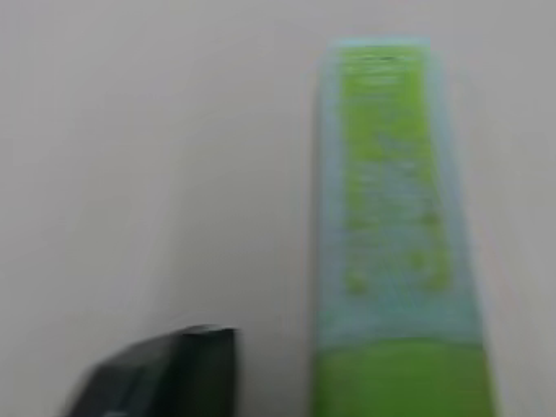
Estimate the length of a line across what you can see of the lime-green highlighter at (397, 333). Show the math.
Actual size ≈ 2.2 cm
Opposite edges: (317, 337), (481, 330)
Size in the image = √((481 − 317)² + (337 − 330)²) = 164 px
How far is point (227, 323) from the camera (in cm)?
10.3
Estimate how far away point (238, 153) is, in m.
0.12
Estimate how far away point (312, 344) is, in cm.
9.8
